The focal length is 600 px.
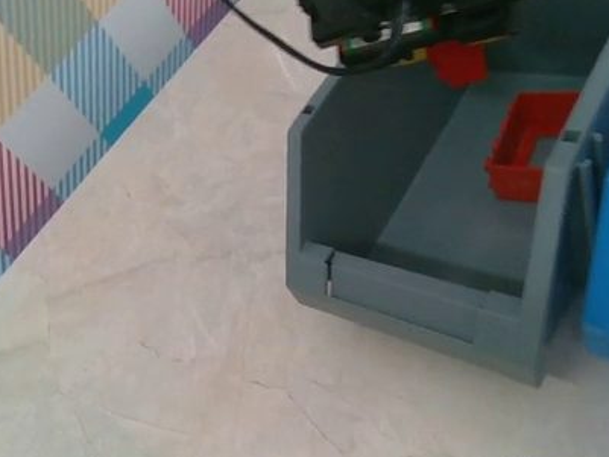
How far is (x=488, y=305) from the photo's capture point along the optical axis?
276 mm

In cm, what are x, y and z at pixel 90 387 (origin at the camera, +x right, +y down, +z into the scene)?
(-16.2, 12.1, 44.1)

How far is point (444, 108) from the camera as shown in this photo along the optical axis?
0.443 metres

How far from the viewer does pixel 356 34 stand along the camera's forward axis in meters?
0.263

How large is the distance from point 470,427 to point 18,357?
382 mm

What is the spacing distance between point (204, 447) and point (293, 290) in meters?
0.116

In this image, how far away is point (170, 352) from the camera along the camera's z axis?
0.429 m

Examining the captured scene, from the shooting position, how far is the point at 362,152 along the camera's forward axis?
0.375m

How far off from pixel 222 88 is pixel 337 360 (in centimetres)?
35.8

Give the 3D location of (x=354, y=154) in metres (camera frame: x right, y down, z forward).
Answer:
(0.030, -0.045, 0.368)

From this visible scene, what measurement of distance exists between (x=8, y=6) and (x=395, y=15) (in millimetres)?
506

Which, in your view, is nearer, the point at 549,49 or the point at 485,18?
the point at 485,18

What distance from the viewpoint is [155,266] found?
49.6 centimetres

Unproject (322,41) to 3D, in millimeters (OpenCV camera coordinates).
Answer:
(8, -83, 273)

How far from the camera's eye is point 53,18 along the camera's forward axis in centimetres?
64.3

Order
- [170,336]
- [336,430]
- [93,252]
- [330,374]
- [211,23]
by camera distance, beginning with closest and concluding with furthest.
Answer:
[336,430]
[330,374]
[170,336]
[93,252]
[211,23]

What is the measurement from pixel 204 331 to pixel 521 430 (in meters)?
0.227

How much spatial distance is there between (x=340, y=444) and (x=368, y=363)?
0.168 feet

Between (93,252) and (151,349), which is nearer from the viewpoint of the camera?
(151,349)

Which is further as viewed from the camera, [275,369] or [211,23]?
[211,23]

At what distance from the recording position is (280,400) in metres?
0.366

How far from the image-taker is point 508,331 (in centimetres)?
27.0

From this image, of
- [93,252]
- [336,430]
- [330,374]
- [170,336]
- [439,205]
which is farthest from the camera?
[93,252]
